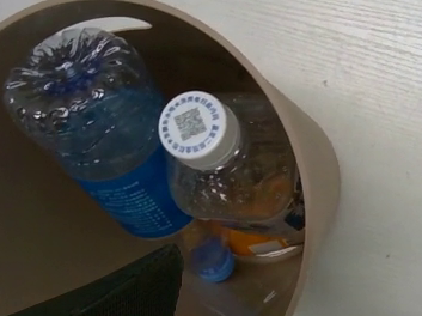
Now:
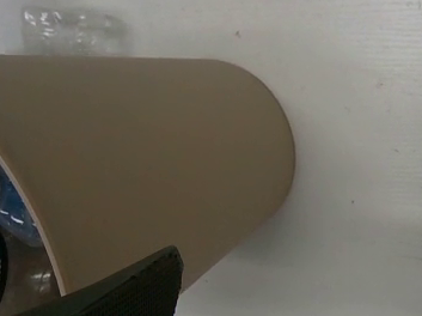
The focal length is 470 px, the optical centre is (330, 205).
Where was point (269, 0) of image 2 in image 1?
[365, 65]
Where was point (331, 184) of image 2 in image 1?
[371, 236]
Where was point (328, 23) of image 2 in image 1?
[413, 100]
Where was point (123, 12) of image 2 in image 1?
[209, 26]
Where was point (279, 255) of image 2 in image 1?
hidden
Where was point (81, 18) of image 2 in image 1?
hidden
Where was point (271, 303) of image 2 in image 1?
out of view
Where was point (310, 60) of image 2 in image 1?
[386, 125]
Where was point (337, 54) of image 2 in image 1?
[413, 127]
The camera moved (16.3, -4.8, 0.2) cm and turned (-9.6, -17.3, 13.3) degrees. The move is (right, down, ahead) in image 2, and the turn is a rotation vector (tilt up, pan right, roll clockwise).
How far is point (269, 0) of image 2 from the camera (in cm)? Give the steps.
In image 1: (365, 65)
Lens distortion: small
Corrected for the turn = (365, 65) rotated by (9.6, 17.3, -13.3) degrees = (474, -61)
Disparity in x = 474 − 269 = 205 px
Pixels from centre = 474 − 330 = 144 px
Depth = (focal length × move right − pixels from centre × move ahead) ÷ disparity = (470 × 16.3 − 144 × 0.2) ÷ 205 = (7661 − 28.8) ÷ 205 = 7632.2 ÷ 205 = 37.2 cm
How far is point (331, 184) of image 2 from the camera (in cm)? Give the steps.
In image 1: (371, 236)
Lens distortion: small
Corrected for the turn = (371, 236) rotated by (9.6, 17.3, -13.3) degrees = (519, 128)
Disparity in x = 519 − 331 = 188 px
Pixels from centre = 519 − 330 = 189 px
Depth = (focal length × move right − pixels from centre × move ahead) ÷ disparity = (470 × 16.3 − 189 × 0.2) ÷ 188 = (7661 − 37.8) ÷ 188 = 7623.2 ÷ 188 = 40.5 cm
